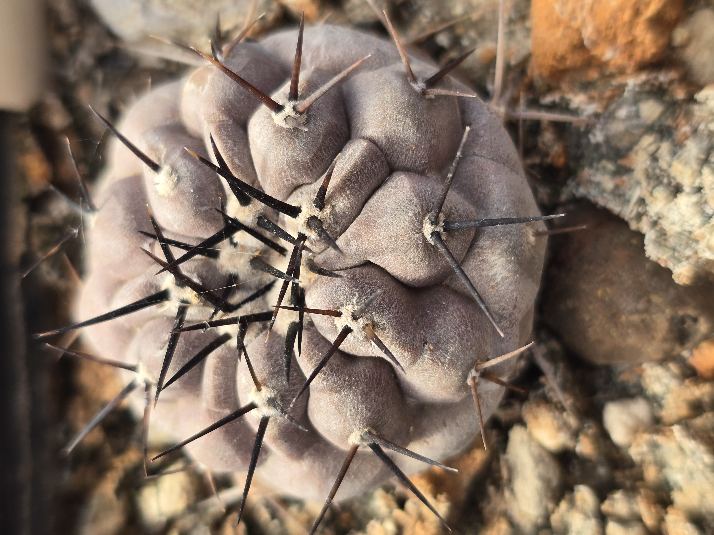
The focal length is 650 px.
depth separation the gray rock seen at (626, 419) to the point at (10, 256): 40 mm
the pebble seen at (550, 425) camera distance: 119 mm
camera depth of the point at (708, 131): 102 mm
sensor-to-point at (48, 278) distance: 161 mm
